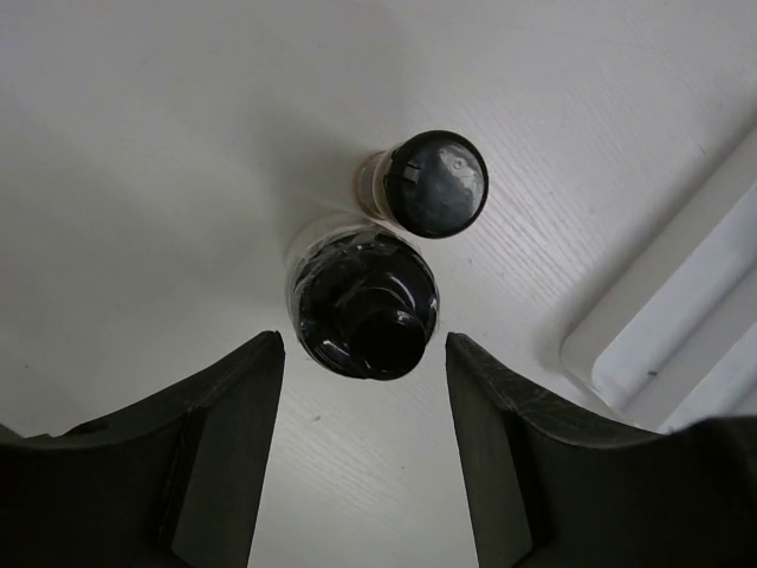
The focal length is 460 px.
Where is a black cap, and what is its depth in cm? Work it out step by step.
Pixel: (438, 176)
Edges: (423, 133), (449, 236)
Size in the image = √((449 - 423)² + (236 - 133)²) = 106 px
Physical size ≈ 4.0 cm
Depth = focal length · physical size / size in the image = 460 · 4.0 / 106 = 17.4 cm
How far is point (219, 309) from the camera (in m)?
0.27
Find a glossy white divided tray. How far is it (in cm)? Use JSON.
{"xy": [666, 348], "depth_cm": 33.6}
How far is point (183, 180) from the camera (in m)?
0.25
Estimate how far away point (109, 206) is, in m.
0.25
